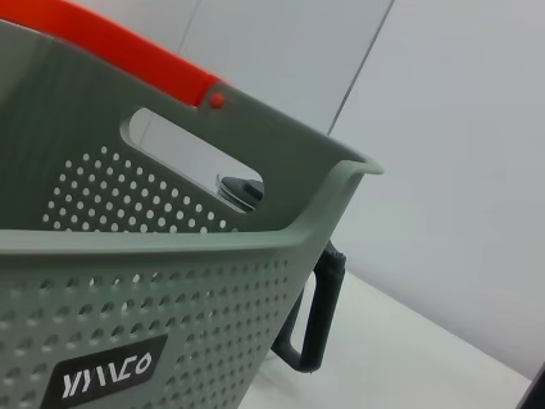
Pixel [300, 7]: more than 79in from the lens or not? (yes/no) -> No
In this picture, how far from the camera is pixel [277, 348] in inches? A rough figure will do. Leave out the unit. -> 23
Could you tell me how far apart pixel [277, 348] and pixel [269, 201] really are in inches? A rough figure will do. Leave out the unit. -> 7
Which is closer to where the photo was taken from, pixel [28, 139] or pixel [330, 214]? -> pixel [330, 214]
